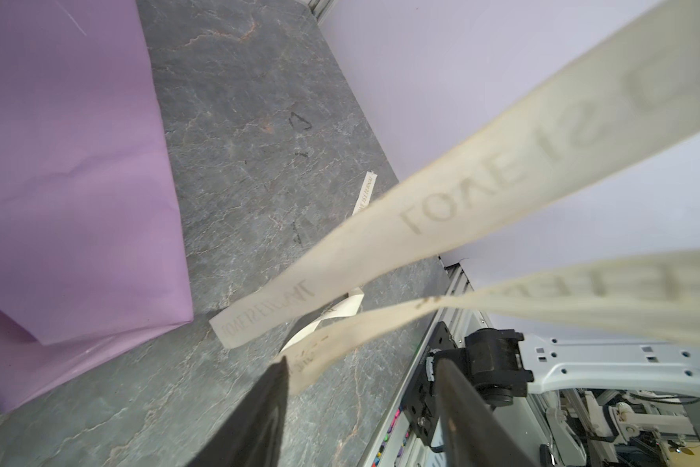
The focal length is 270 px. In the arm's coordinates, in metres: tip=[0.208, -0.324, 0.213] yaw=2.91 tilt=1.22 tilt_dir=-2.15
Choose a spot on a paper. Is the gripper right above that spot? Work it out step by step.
Paper: at (75, 179)
Spot straight below the gripper: (183, 409)
Error right in the picture ≈ -0.125 m
Error up in the picture ≈ 0.127 m
Picture right, in the arm's axes = (cos(yaw), sin(yaw)) = (cos(2.91), sin(2.91)) = (-0.973, 0.230)
Picture up, in the arm's axes = (-sin(yaw), cos(yaw)) = (-0.230, -0.973)
Move = error right · picture right + error up · picture up = -0.125 · (-0.973, 0.230) + 0.127 · (-0.230, -0.973) = (0.092, -0.152) m
New position = tip + move = (0.208, -0.324) + (0.092, -0.152) = (0.300, -0.476) m
Length of the move = √(0.092² + (-0.152)²) = 0.178 m
Lined up (within 0.02 m)? 0.178 ≥ 0.02, so no
